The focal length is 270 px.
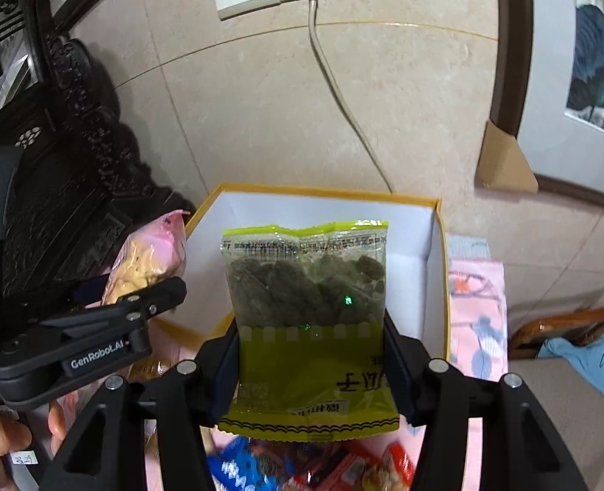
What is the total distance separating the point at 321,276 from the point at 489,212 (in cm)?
40.6

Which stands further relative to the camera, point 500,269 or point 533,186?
point 500,269

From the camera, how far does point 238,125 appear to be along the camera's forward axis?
37.4cm

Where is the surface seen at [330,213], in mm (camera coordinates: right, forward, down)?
(40, 370, -44)

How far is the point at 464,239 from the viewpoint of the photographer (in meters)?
0.401

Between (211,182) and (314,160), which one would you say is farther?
(211,182)

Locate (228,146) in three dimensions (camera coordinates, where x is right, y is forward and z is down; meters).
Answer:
(-0.123, 0.409, -0.164)

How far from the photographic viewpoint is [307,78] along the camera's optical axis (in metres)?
0.296

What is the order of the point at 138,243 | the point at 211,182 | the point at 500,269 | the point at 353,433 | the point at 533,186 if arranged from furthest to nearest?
the point at 211,182, the point at 500,269, the point at 533,186, the point at 138,243, the point at 353,433

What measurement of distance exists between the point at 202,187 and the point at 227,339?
46.0 cm

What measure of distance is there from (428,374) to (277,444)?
0.795ft

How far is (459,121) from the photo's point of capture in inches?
10.92

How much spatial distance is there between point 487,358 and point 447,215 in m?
0.240

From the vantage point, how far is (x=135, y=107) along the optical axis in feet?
1.233

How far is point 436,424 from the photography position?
0.158 feet

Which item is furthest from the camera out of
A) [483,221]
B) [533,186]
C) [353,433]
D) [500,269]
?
[483,221]

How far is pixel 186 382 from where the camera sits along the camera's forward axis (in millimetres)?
67

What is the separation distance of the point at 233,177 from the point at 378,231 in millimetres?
402

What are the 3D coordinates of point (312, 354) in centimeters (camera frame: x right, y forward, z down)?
(0.4, 9.9, 4.3)

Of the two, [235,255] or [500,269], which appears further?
[500,269]

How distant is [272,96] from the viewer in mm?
327

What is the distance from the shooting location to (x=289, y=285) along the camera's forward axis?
0.103 metres

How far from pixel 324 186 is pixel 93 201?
47.1 centimetres
